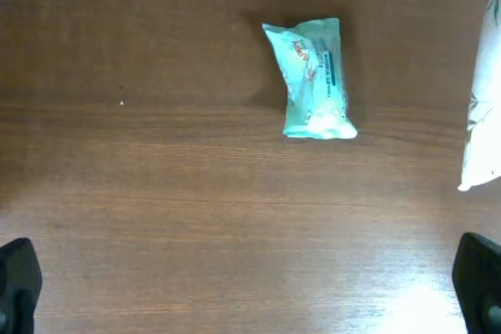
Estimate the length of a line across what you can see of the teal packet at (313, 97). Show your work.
Real size ≈ 11.5 cm
Opposite edges: (301, 22), (320, 139)
Apparent size = √((320 − 301)² + (139 − 22)²) = 119 px
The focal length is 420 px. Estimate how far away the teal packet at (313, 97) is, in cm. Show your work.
Distance = focal length × real size / apparent size = 420 × 11.5 / 119 = 40.6 cm
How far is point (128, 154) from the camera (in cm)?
41.4
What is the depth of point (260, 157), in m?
0.431
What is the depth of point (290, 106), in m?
0.405
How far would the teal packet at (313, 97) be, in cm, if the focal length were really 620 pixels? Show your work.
Distance = focal length × real size / apparent size = 620 × 11.5 / 119 = 59.9 cm
